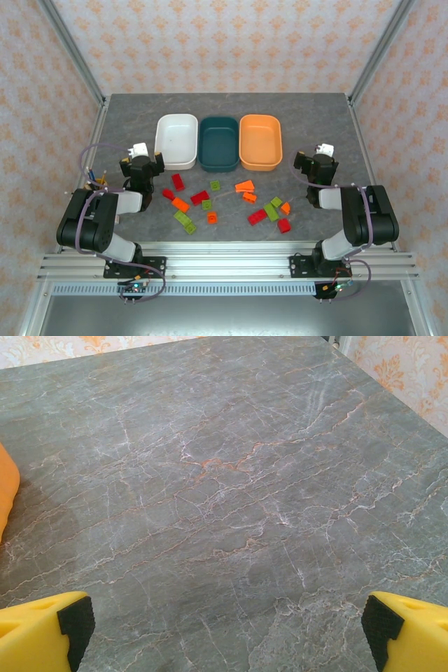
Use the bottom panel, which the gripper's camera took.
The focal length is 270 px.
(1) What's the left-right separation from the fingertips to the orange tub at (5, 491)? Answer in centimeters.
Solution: 16.3 cm to the left, approximately.
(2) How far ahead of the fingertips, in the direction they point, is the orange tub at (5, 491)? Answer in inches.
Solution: Close to 4.5 in.
